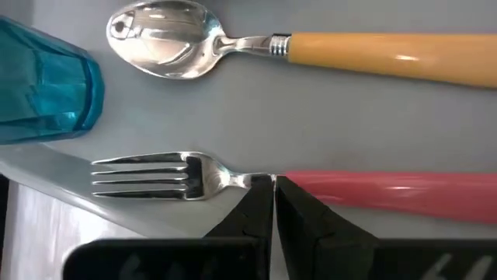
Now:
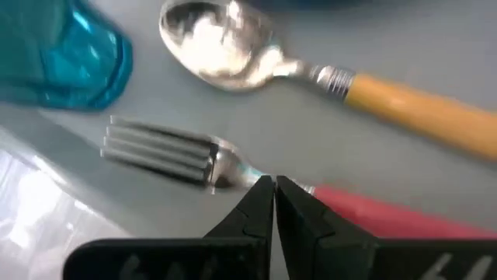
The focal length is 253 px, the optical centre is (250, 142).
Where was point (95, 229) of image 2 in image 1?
[112, 233]
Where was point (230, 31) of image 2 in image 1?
[168, 24]
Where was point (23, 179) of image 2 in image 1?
[46, 206]
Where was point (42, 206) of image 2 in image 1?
[66, 225]
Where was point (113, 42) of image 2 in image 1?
[79, 66]
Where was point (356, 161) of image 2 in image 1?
[316, 112]
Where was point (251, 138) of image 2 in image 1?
[218, 118]
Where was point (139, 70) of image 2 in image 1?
[109, 84]
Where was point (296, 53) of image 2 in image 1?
[235, 27]
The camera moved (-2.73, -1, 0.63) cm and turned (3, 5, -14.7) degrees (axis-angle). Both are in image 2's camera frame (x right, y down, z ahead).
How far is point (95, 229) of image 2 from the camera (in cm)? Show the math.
Same point in image 1: (112, 233)
Lens distortion: small
With the camera's turn undone = (112, 233) rotated by (-3, -5, 14.7) degrees = (57, 210)
Parallax in x = 57 - 95 = -38 px
Pixels from centre = 57 - 250 = -193 px
Depth = (focal length * move right - pixels from centre * move ahead) / parallax = (253 * (-2.73) - (-193) * 0.63) / (-38) = (-690.69 - (-121.59)) / (-38) = -569.1 / (-38) = 15.0 cm
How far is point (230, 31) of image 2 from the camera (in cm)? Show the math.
Same point in image 1: (168, 24)
Lens distortion: small
With the camera's turn undone = (168, 24) rotated by (-3, -5, 14.7) degrees = (177, 17)
Parallax in x = 177 - 230 = -53 px
Pixels from centre = 177 - 250 = -73 px
Depth = (focal length * move right - pixels from centre * move ahead) / parallax = (253 * (-2.73) - (-73) * 0.63) / (-53) = (-690.69 - (-45.99)) / (-53) = -644.7 / (-53) = 12.2 cm
